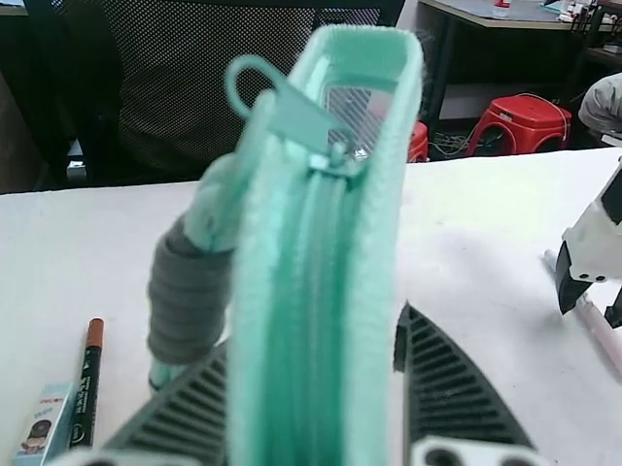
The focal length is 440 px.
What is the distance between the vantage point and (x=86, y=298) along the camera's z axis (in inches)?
13.10

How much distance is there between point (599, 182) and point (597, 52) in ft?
4.98

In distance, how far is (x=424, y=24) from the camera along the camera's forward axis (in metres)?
2.04

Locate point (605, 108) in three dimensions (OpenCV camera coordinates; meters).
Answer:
(0.984, -0.423, 1.467)

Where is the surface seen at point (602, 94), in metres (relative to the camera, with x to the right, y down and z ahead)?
(0.970, -0.468, 1.466)

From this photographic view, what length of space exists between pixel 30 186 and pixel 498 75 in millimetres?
1891

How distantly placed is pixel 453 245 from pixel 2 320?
0.37m

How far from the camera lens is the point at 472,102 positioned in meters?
2.07

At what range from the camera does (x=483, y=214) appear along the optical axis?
0.47 metres

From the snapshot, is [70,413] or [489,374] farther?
[489,374]

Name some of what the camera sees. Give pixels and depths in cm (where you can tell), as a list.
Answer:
- grey-gripped pen (185, 292)
- pencil (90, 379): 26.5 cm
- pouch (321, 292)

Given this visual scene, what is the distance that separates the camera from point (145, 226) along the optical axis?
1.350 ft

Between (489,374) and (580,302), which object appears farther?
(580,302)

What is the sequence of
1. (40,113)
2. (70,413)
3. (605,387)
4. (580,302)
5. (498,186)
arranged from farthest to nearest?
1. (40,113)
2. (498,186)
3. (580,302)
4. (605,387)
5. (70,413)

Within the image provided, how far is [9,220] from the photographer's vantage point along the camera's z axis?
40.7 centimetres

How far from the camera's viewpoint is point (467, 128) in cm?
211.6

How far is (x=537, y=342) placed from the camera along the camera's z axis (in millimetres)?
327

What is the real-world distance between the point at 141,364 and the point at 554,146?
182.7 centimetres
